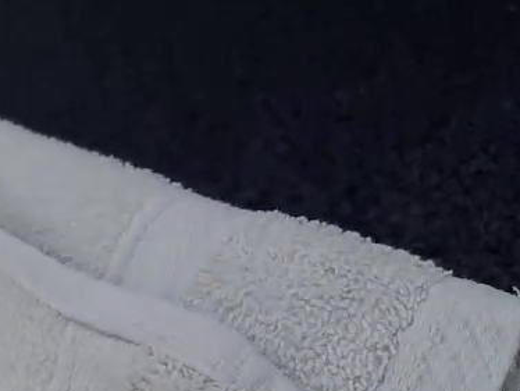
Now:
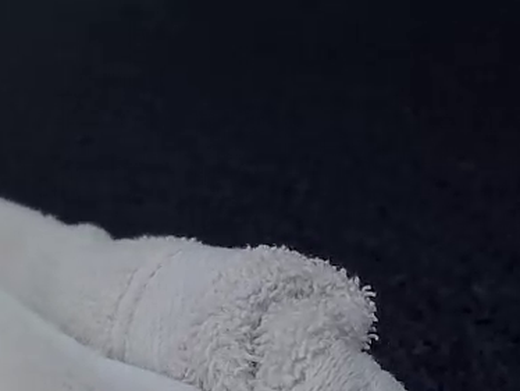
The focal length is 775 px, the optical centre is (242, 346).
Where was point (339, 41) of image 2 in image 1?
out of view
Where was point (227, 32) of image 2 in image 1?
out of view
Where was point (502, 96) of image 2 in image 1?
out of view
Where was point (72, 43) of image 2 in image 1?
out of view
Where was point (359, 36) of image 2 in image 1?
out of view
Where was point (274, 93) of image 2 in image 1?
out of view
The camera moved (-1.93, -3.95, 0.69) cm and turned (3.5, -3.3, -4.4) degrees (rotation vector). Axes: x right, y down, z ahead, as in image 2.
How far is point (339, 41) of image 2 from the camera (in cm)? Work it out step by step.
Match in image 1: out of view, so can't triangulate
Depth: about 26.9 cm
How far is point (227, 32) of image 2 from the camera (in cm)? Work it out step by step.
Match in image 1: out of view, so can't triangulate
Depth: about 30.1 cm
